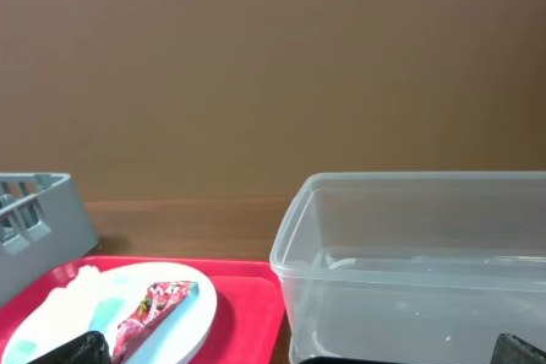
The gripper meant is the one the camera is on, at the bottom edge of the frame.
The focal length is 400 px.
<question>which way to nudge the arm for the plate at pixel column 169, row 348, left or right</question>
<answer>left</answer>
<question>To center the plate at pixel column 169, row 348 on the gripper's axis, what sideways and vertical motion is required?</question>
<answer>left: 0.115 metres; down: 0.185 metres</answer>
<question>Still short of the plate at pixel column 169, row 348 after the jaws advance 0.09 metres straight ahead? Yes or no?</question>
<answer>yes</answer>
